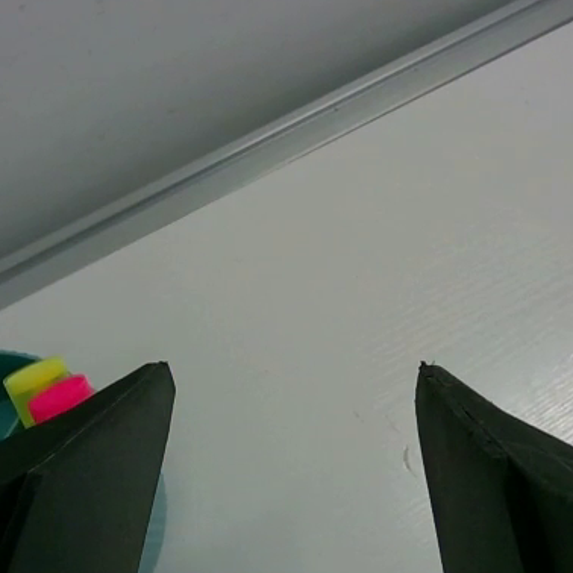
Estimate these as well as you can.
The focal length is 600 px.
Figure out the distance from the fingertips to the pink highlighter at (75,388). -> 14.4 cm.
